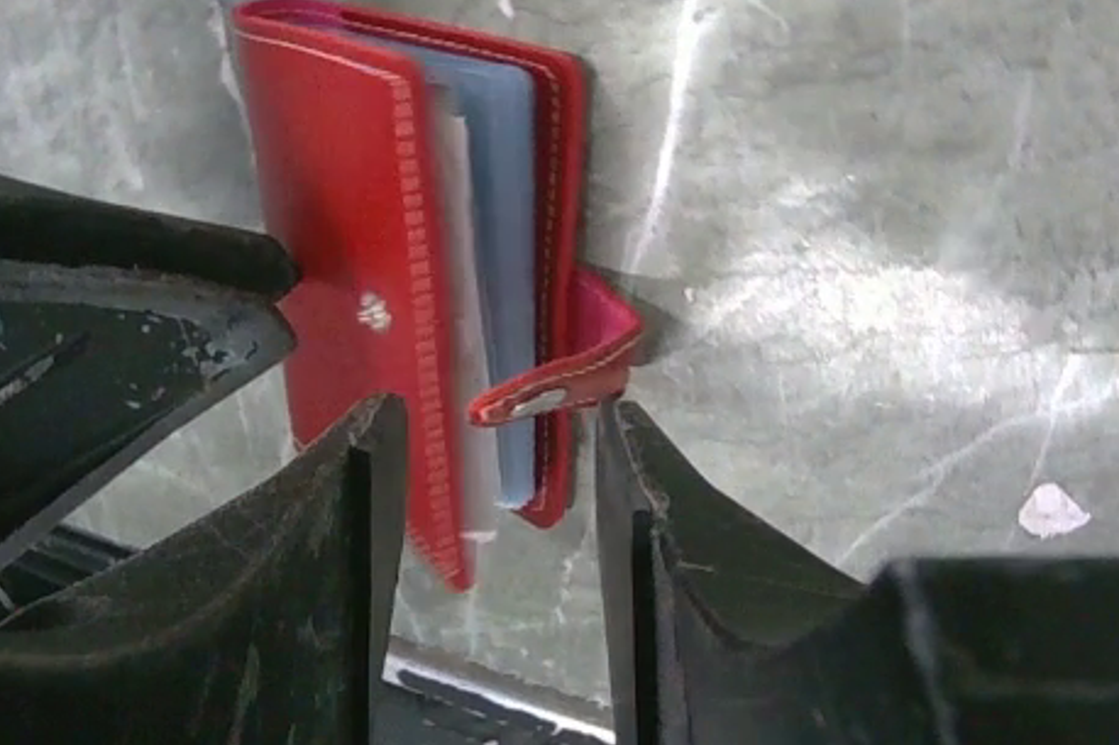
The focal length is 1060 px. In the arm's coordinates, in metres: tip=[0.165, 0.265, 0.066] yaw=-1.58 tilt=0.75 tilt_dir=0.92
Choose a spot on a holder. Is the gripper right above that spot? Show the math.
Holder: at (345, 181)
Where the gripper would land: (702, 290)
Offset right in the image ≈ -0.058 m
Offset up in the image ≈ 0.016 m
Image right, in the arm's axes = (cos(yaw), sin(yaw)) = (cos(-1.58), sin(-1.58)) = (-0.009, -1.000)
Image up, in the arm's axes = (-sin(yaw), cos(yaw)) = (1.000, -0.009)
Move = offset right · image right + offset up · image up = -0.058 · (-0.009, -1.000) + 0.016 · (1.000, -0.009) = (0.017, 0.058) m
Target = tip + move = (0.165, 0.265) + (0.017, 0.058) = (0.182, 0.323) m
Distance to move = √(0.017² + 0.058²) = 0.060 m
Lined up (within 0.02 m)? 0.060 ≥ 0.02, so no
